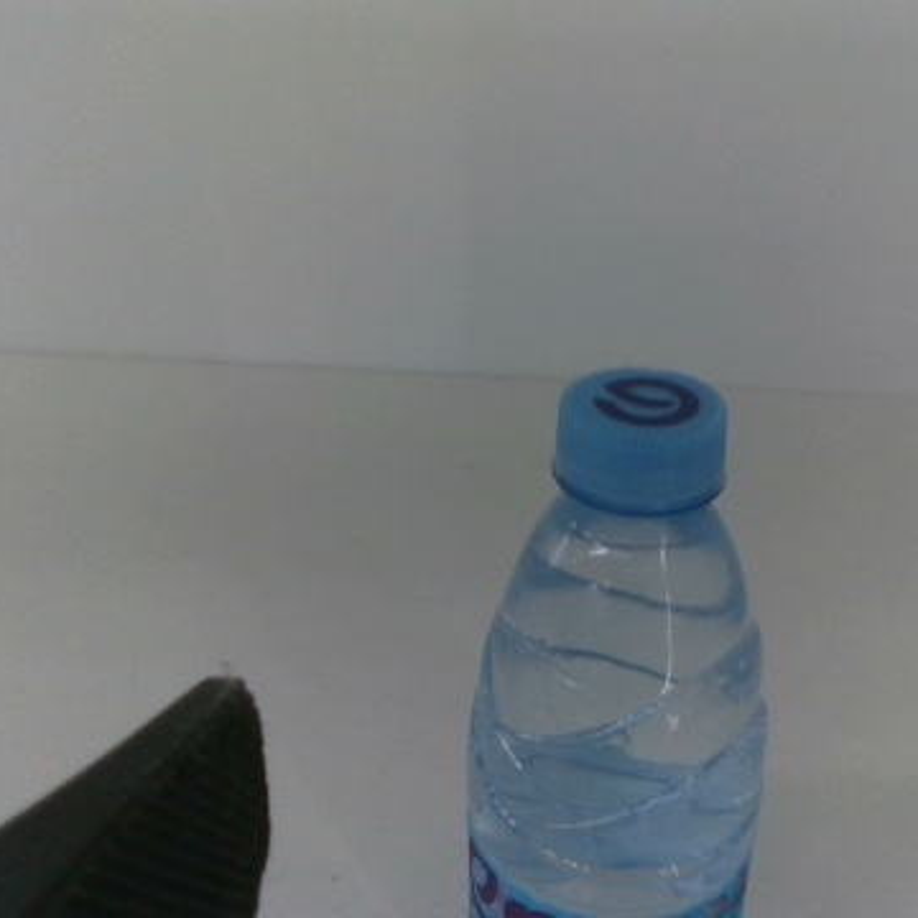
the bottle located at <620, 689> distance to camera (cm)	21.7
hand lateral shift for the bottle located at <620, 689> (cm)	right by 0.5
